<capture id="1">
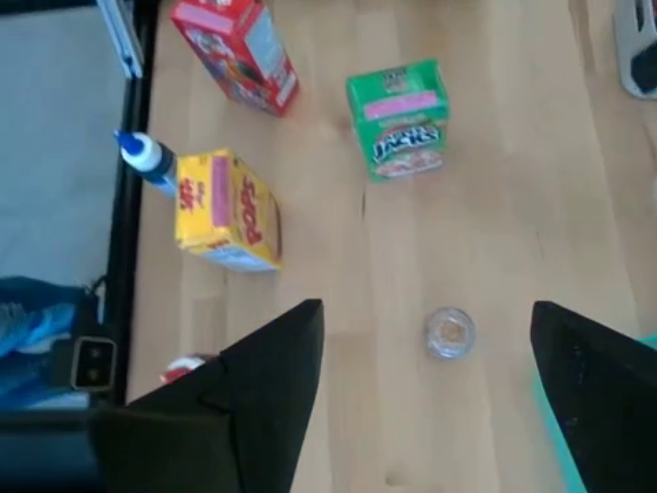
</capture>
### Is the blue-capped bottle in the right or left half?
left

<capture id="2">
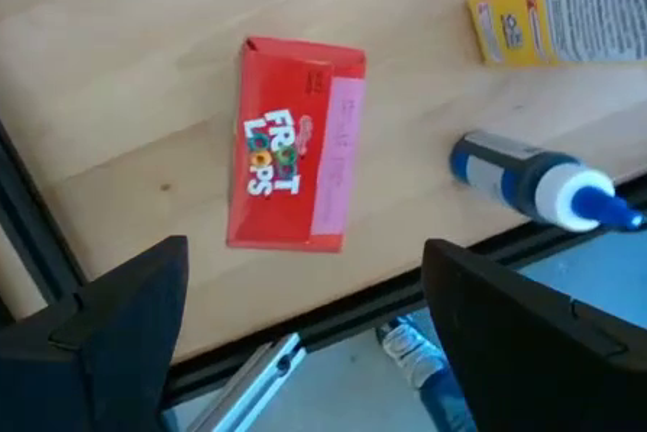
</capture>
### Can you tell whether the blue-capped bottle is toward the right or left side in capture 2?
right

